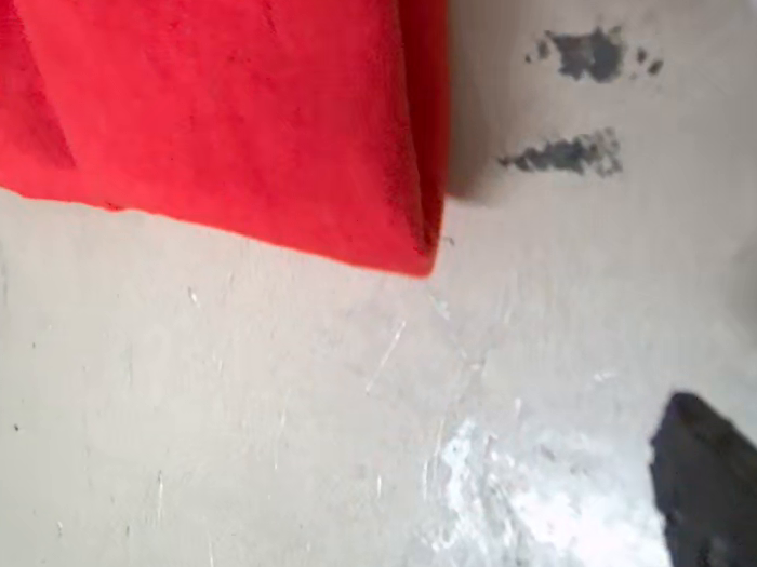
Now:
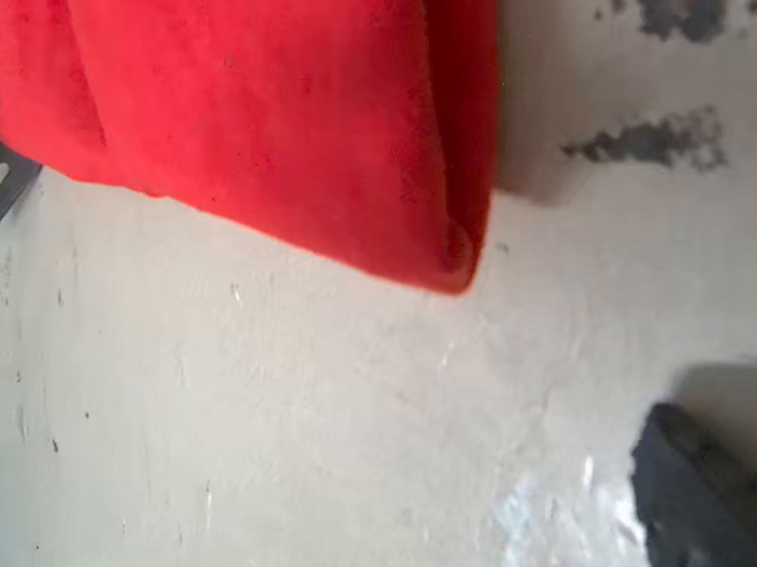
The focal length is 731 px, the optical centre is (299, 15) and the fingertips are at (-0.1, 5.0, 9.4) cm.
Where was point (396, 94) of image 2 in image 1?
[383, 119]
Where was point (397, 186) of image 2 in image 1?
[384, 193]
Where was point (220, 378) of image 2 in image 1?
[174, 374]
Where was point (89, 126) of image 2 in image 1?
[49, 146]
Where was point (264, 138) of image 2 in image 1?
[254, 156]
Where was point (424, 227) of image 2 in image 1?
[405, 226]
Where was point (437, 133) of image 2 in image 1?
[413, 149]
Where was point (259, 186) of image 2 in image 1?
[249, 197]
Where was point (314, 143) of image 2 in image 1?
[305, 159]
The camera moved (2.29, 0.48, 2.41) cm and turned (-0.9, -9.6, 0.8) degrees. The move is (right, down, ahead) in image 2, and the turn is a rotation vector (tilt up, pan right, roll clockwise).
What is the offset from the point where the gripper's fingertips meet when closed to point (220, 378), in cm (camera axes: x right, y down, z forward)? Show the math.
Same point in image 1: (174, 374)
Lens distortion: small
With the camera's turn undone = (174, 374) rotated by (0.9, 9.6, -0.8) degrees = (303, 356)
Disparity in x = 303 − 220 = 83 px
Pixels from centre = 303 − 299 = 4 px
Depth = (focal length × move right − pixels from centre × move ahead) / disparity = (731 × 2.29 − 4 × 2.41) / 83 = (1673.99 − 9.64) / 83 = 1664.35 / 83 = 20.1 cm
Right of the camera ≈ -2.2 cm
Down from the camera ≈ 9.3 cm
From the fingertips = (right, down, depth) − fingertips = (-2.2, 9.3, 20.1) − (-0.1, 5.0, 9.4) = (-2.1, 4.3, 10.7) cm
If I closed now, would that point be between the fingertips? no
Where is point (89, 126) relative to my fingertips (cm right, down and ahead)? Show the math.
Same point in image 1: (49, 146)
Lens distortion: small
With the camera's turn undone = (49, 146) rotated by (0.9, 9.6, -0.8) degrees = (182, 132)
Disparity in x = 182 − 89 = 93 px
Pixels from centre = 182 − 299 = -117 px
Depth = (focal length × move right − pixels from centre × move ahead) / disparity = (731 × 2.29 − (-117) × 2.41) / 93 = (1673.99 − (-281.97)) / 93 = 1955.96 / 93 = 21.0 cm
Right of the camera ≈ -6.1 cm
Down from the camera ≈ 3.0 cm
From the fingertips = (right, down, depth) − fingertips = (-6.1, 3.0, 21.0) − (-0.1, 5.0, 9.4) = (-6.0, -2.0, 11.6) cm
If I closed now, would that point be between the fingertips? no
